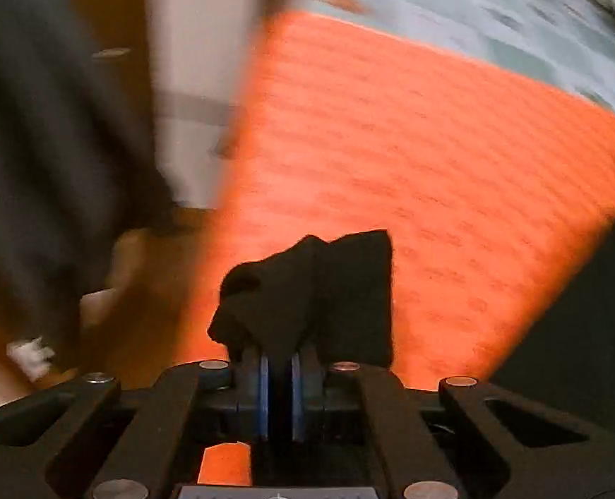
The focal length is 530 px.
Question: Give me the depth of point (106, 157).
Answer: 16.1in.

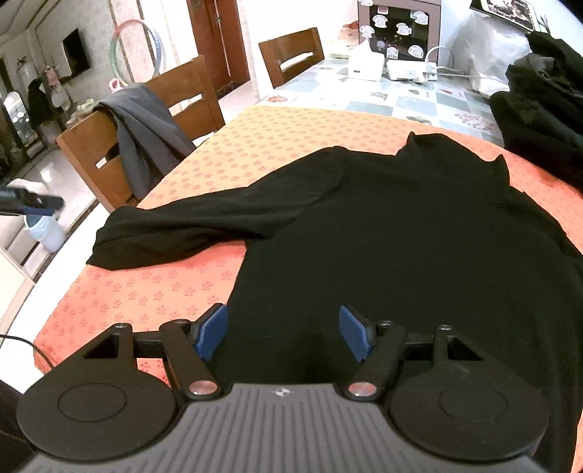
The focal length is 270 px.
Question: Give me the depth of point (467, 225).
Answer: 10.1in.

